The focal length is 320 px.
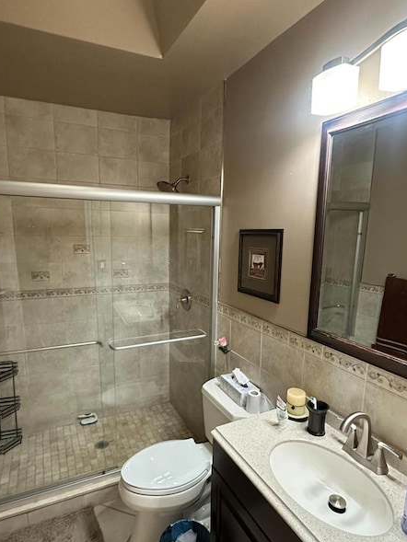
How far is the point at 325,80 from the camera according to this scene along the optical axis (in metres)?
1.14

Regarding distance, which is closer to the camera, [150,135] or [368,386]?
[368,386]

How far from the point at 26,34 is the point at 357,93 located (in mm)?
1370

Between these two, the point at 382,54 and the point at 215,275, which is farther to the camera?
the point at 215,275

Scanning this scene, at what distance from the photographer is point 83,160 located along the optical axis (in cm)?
235

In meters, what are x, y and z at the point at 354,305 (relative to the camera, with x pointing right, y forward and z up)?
(0.56, 1.21, -0.13)

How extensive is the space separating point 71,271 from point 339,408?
1.96 metres

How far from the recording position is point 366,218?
1.18 meters

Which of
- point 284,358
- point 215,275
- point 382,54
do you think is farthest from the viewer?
point 215,275

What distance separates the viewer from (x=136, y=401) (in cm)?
263

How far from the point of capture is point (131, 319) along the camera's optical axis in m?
2.52

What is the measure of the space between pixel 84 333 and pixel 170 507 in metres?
1.40

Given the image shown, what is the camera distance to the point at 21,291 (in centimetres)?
225

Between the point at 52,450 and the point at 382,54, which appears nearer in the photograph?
the point at 382,54

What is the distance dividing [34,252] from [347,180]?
79.7 inches

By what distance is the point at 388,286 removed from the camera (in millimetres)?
1115

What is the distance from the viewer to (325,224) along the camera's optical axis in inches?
51.2

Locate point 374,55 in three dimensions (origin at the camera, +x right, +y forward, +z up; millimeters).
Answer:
(556, 1114, 700)

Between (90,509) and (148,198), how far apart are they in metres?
1.85

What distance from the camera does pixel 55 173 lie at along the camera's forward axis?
89.4 inches

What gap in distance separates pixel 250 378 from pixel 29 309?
164 cm

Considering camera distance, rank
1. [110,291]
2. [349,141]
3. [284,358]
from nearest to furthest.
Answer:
[349,141], [284,358], [110,291]

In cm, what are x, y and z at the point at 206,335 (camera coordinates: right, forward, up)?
(2, 219, -45)
